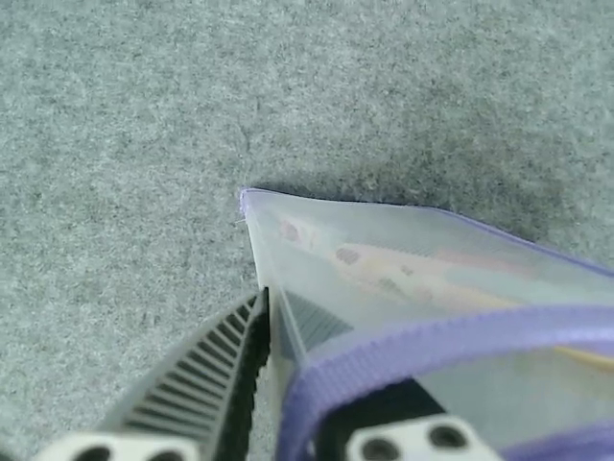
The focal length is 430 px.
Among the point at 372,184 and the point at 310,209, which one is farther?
the point at 372,184

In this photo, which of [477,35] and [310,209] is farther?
[477,35]

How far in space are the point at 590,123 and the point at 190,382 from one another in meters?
0.320

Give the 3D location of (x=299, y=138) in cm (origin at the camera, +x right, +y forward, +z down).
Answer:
(-0.4, 29.2, -6.2)

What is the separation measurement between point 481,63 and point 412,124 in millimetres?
65

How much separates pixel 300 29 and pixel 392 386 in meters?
0.269

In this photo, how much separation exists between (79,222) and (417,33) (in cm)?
26.0

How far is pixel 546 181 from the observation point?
0.294 m

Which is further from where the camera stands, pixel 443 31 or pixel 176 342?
pixel 443 31

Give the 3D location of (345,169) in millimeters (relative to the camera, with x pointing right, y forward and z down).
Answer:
(27, 291, -41)

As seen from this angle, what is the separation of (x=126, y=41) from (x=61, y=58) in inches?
1.73

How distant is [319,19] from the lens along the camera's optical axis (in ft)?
0.983

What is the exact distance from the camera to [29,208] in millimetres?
280

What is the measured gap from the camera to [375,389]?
0.089 meters

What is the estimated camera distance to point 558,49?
303 mm

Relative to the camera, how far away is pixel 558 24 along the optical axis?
30.5 centimetres

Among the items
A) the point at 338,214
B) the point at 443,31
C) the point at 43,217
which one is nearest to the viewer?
the point at 338,214

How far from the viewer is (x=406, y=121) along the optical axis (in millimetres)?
295

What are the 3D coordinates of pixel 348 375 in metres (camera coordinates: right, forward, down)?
(0.009, 0.091, 0.030)

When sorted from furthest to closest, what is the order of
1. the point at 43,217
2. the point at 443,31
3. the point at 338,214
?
the point at 443,31
the point at 43,217
the point at 338,214

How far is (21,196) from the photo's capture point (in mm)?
281

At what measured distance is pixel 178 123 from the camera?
0.948ft

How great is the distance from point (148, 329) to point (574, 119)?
12.53 inches
